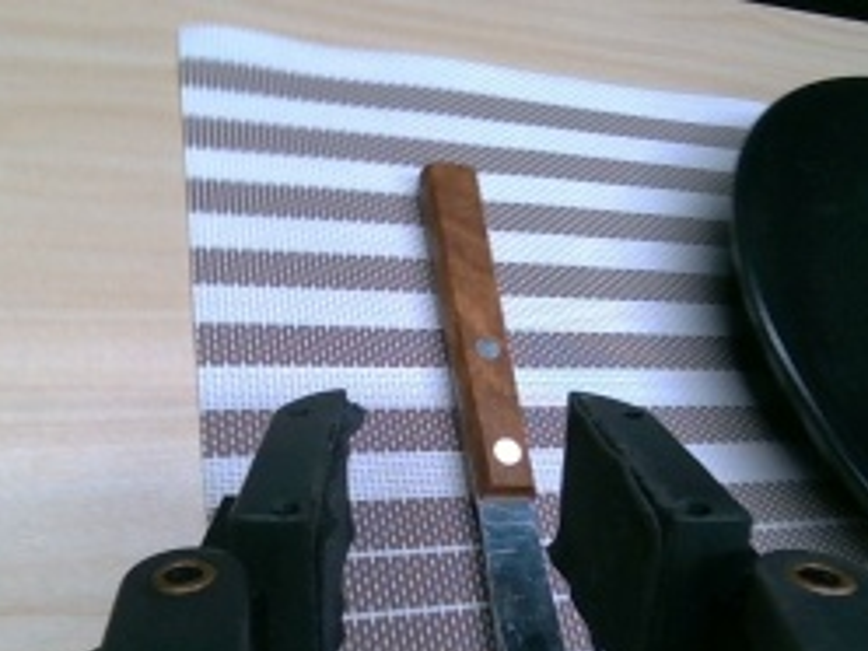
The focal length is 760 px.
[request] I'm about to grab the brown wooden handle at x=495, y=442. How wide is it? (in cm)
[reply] about 1.5 centimetres
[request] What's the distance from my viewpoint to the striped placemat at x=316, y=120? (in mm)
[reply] about 216 millimetres
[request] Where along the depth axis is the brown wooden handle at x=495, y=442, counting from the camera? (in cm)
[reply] about 17.0 centimetres
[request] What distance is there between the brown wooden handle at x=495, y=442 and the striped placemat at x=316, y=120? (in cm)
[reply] about 11.1 centimetres
